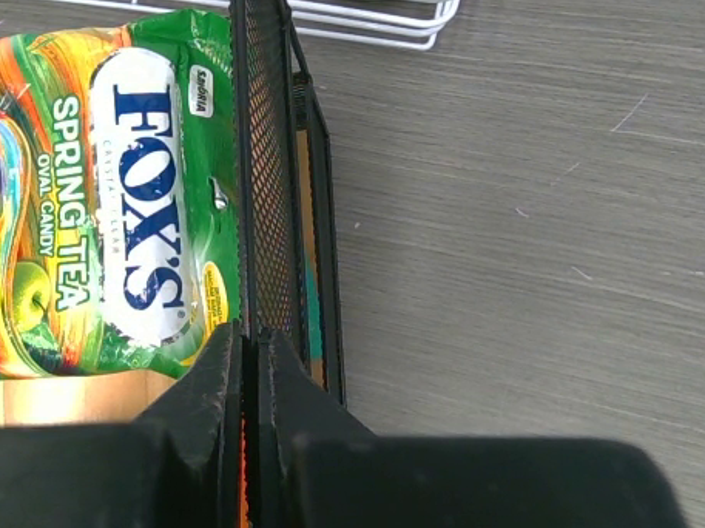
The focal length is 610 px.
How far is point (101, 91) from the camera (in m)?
0.201
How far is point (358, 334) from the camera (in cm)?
36.4
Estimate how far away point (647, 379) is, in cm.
32.6
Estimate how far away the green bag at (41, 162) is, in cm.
21.0
